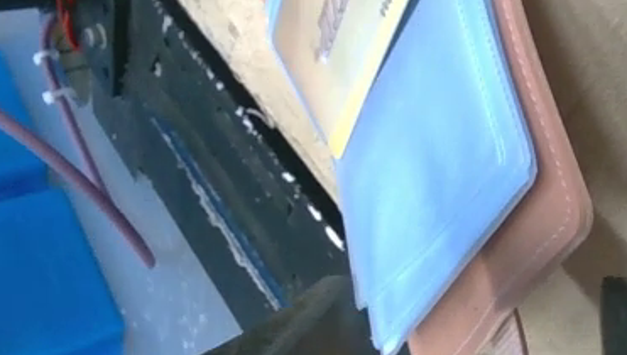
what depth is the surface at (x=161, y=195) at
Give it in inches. The surface at (x=161, y=195) sits about 16.7 in away.
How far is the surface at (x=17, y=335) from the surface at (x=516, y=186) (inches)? Somewhere around 19.2 in.
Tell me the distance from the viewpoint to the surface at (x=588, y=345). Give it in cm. It's about 18.0 cm away.
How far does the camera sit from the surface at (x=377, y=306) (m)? It's roughly 0.198 m from the lens.
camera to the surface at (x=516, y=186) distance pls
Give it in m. It's roughly 0.137 m from the lens.
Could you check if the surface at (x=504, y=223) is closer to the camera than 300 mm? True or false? True
